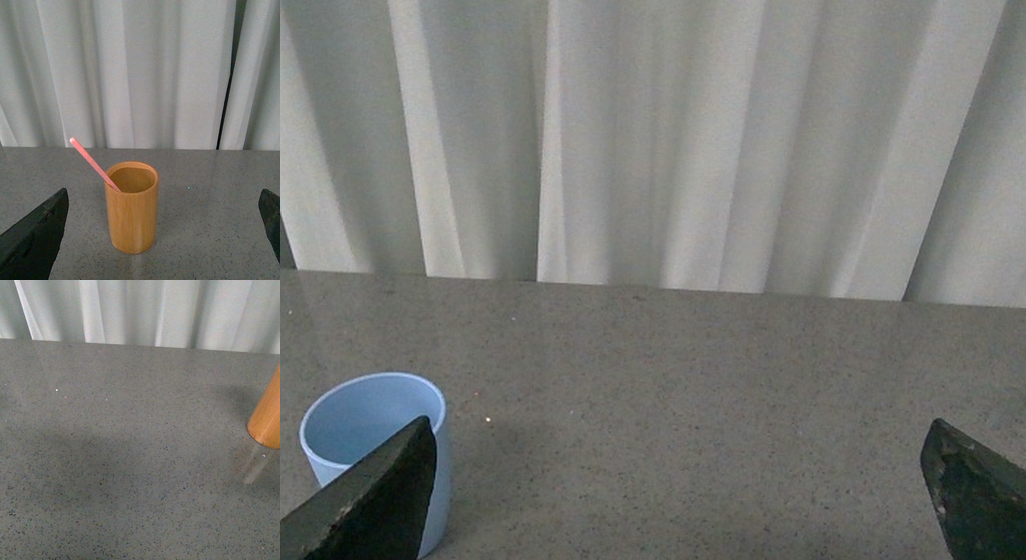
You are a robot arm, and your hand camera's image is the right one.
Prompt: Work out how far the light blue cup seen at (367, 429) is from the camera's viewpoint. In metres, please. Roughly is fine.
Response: about 0.35 metres

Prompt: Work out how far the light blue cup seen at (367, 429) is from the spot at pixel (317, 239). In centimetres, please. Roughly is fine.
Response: about 38 centimetres

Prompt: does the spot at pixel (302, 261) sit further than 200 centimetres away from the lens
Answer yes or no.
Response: no

